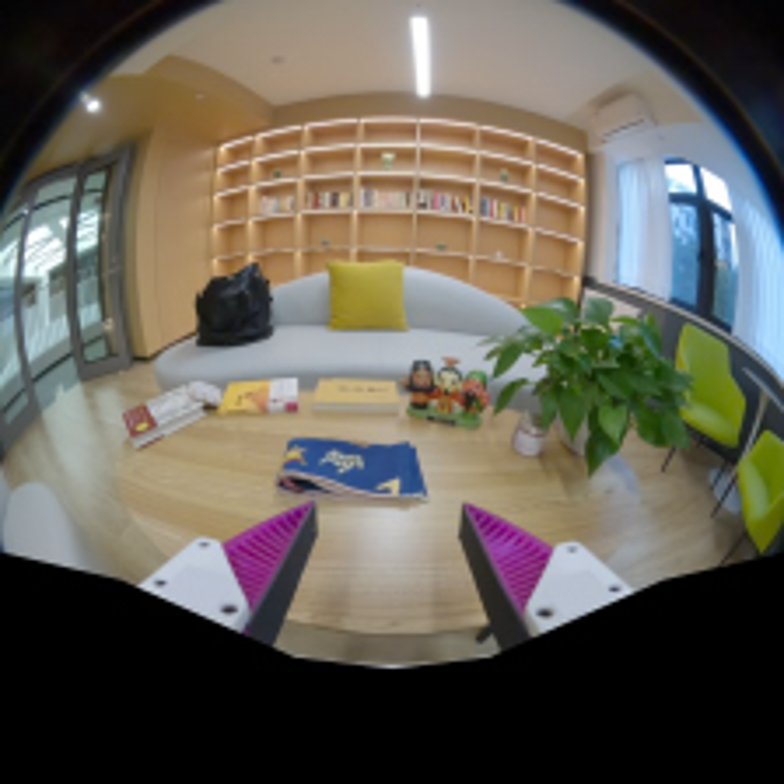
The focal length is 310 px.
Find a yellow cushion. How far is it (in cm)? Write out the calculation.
Position in the image: (362, 295)
Opposite edges: (329, 298), (402, 293)
Span in the image = √((402 − 329)² + (298 − 293)²) = 73 px
Actual span ≈ 38.0 cm
Distance from the camera = focal length × actual span ÷ span in the image = 310 × 38.0 ÷ 73 = 161.4 cm
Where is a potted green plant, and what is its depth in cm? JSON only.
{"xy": [607, 376], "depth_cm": 41.1}
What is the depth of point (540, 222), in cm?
257.9
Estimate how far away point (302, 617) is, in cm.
27.6
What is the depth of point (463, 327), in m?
1.630
